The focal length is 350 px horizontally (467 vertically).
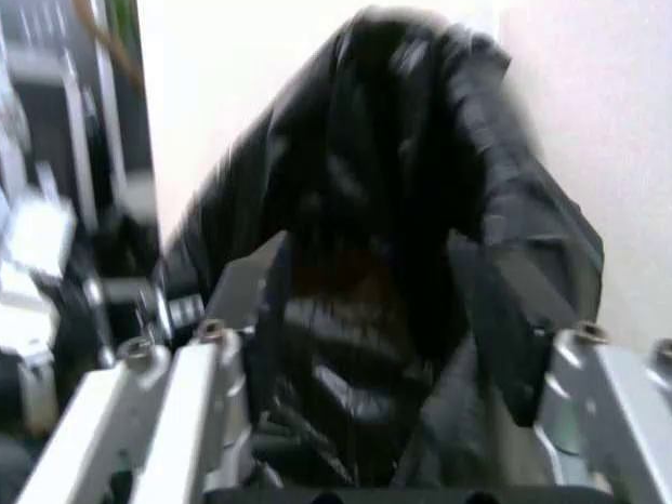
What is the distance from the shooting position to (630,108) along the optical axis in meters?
0.339

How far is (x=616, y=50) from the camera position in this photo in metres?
0.339

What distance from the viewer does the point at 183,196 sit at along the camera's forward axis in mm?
691

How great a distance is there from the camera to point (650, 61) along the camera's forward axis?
0.327 m

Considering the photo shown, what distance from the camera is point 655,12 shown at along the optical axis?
322 mm

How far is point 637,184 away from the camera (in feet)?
1.125

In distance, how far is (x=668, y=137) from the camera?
1.076ft

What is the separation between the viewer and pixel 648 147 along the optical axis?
335 mm
